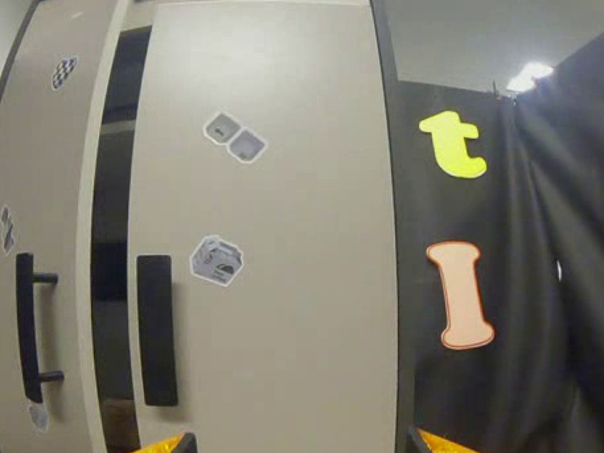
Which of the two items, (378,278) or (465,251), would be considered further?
(465,251)

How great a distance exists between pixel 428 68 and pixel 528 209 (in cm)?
70.1

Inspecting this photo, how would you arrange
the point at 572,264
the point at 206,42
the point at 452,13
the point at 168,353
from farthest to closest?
the point at 452,13 > the point at 572,264 > the point at 206,42 > the point at 168,353

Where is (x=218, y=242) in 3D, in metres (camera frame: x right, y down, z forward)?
(-0.079, 0.016, 0.395)

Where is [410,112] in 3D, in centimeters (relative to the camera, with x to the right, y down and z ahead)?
(33.8, -41.0, 126.3)

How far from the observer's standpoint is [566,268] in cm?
100.0

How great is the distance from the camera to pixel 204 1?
0.47 meters

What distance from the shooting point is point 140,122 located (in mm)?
421

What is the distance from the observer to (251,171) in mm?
411

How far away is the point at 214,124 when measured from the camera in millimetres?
421

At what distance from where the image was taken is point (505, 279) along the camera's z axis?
3.599 ft

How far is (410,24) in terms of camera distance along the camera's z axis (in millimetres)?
1462

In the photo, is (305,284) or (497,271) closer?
(305,284)

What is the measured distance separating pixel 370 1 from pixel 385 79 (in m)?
0.15

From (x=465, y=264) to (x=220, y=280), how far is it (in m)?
0.88

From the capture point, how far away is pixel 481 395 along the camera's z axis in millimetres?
1016

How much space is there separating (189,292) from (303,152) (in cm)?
18.9

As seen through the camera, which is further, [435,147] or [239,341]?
[435,147]

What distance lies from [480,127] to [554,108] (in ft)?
0.87

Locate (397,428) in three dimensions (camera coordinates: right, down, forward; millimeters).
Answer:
(95, 224, 367)

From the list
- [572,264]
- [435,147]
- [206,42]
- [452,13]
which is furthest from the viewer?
[452,13]

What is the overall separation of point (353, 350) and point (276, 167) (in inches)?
8.41

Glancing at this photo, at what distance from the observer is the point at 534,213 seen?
3.692 ft
